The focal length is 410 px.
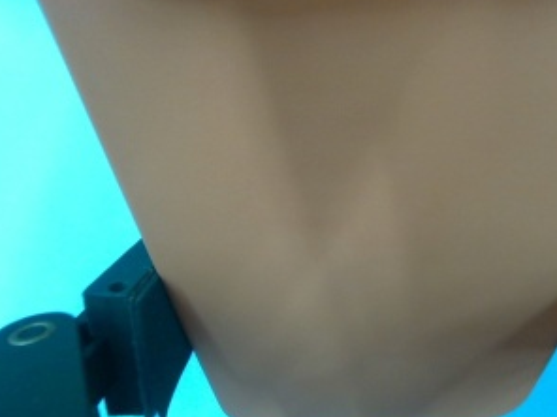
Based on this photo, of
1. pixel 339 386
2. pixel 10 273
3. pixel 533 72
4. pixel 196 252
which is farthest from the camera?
pixel 10 273

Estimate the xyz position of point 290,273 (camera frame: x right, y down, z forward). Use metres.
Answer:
(0.002, 0.010, 0.064)

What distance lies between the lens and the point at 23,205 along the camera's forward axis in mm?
195

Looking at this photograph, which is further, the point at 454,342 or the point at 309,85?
the point at 454,342

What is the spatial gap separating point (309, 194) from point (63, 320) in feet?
0.152

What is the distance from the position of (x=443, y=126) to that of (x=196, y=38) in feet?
0.095

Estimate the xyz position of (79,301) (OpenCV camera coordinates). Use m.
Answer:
(-0.080, 0.038, 0.175)

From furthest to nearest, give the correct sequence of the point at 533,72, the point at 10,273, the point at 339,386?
the point at 10,273
the point at 339,386
the point at 533,72

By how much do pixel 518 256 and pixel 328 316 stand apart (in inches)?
1.27

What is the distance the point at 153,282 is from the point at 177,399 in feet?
0.342

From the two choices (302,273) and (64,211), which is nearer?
(302,273)

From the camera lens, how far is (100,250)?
18.1 centimetres

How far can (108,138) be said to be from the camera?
0.179 feet

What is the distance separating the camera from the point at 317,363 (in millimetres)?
79

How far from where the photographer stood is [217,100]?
47 millimetres

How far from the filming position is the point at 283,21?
1.61 inches

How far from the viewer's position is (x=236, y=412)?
9.7cm

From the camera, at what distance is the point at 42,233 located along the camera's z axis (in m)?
0.189

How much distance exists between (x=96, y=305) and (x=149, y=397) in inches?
0.74

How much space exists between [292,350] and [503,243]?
0.043 meters

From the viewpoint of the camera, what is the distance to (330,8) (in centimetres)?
4.0

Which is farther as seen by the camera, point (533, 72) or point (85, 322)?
point (85, 322)

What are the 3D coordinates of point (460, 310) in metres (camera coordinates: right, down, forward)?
(0.031, 0.018, 0.067)
